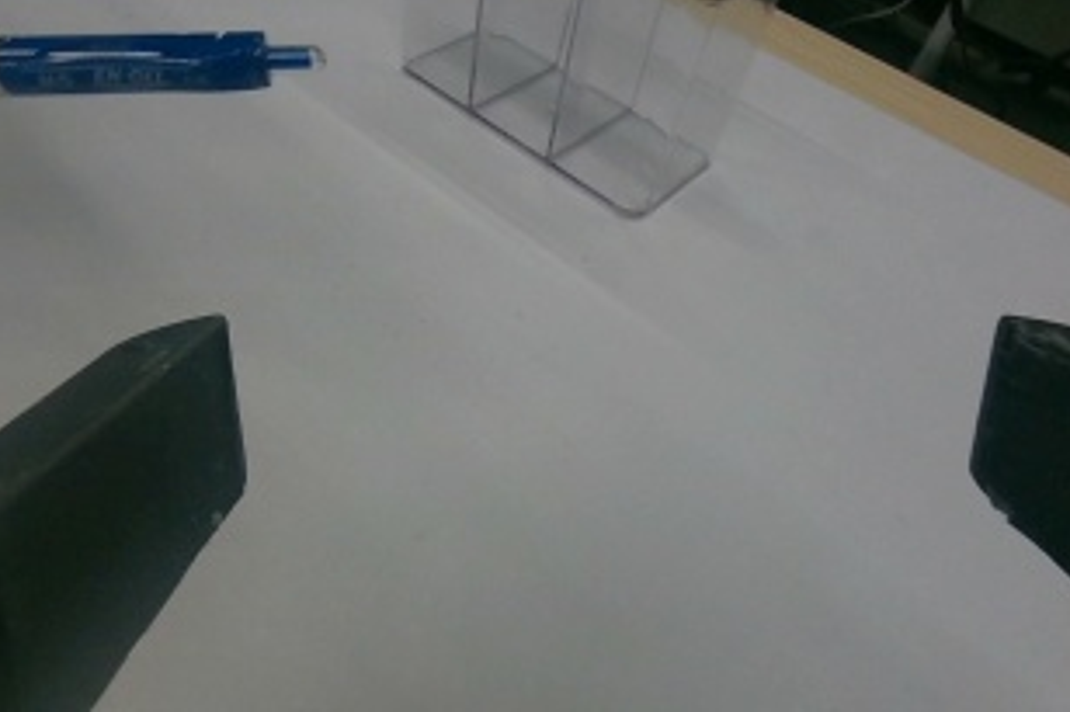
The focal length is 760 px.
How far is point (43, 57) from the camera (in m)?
0.144
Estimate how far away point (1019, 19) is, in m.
1.356
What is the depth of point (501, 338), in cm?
23.1
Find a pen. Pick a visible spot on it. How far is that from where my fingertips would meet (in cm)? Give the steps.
Where the fingertips would meet: pixel (593, 338), depth ~ 11.2 cm
Pen: pixel (199, 60), depth ~ 14.9 cm
Forward = object depth - fingertip depth = 14.9 - 11.2 = 3.7 cm
Right of the fingertips ~ -7.5 cm
Down from the fingertips ~ -5.3 cm
Total distance = sqrt(forward**2 + right**2 + down**2) = sqrt(3.7**2 + (-7.5)**2 + (-5.3)**2) = 9.9 cm
